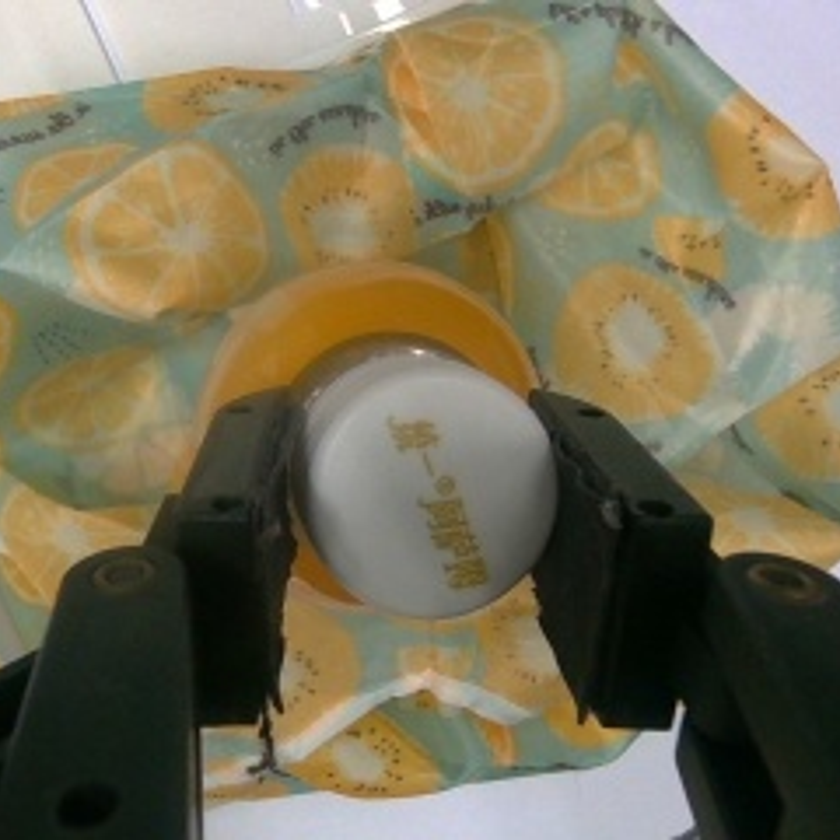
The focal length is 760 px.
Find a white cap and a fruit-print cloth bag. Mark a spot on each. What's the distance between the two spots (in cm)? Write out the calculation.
White cap: pixel (428, 491), depth ≈ 8.9 cm
Fruit-print cloth bag: pixel (530, 148), depth ≈ 20.9 cm
Difference in the image plane ≈ 9.4 cm
Depth difference = 20.9 − 8.9 = 12.0 cm
Straight-line distance = √(difference in the image plane² + depth difference²) = √(9.4² + 12.0²) = 15.2 cm
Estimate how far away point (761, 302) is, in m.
0.209
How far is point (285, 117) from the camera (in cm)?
18.9
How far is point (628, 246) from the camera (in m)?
0.225
